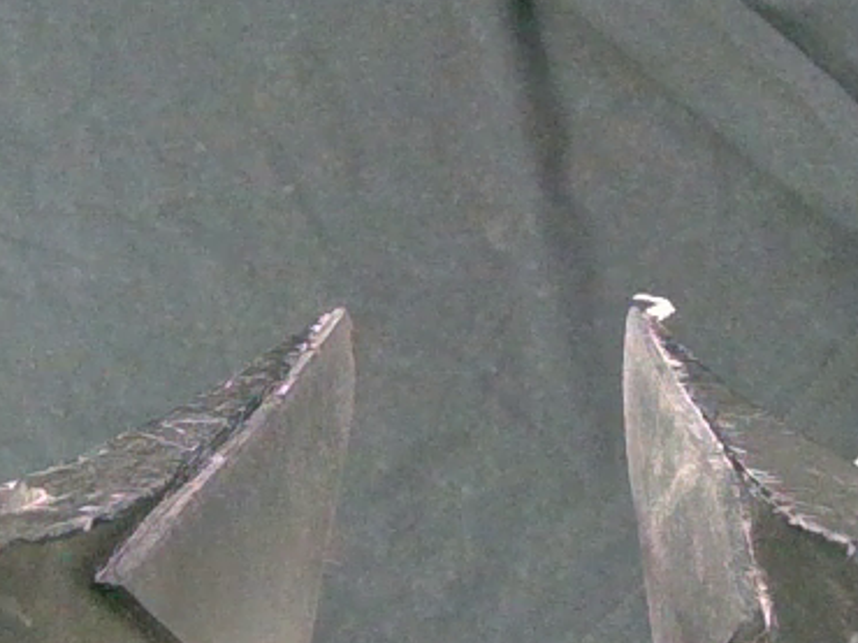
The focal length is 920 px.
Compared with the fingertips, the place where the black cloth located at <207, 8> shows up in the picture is higher.
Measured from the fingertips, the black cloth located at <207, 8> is 20 centimeters away.
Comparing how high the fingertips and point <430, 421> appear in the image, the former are higher.
